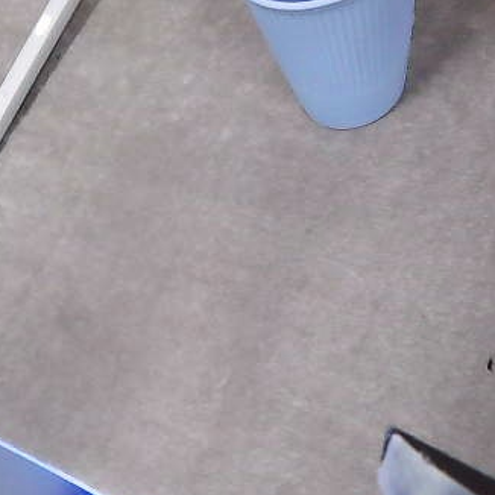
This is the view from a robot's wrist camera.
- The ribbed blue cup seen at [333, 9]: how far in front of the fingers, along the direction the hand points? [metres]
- The ribbed blue cup seen at [333, 9] is 0.193 metres ahead.
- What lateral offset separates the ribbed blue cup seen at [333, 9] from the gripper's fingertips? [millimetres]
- 77 millimetres right, approximately.
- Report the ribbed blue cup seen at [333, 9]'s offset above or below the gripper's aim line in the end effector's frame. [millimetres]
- For the arm to point straight at the ribbed blue cup seen at [333, 9], its up/down shift in the gripper's frame is 86 millimetres up.
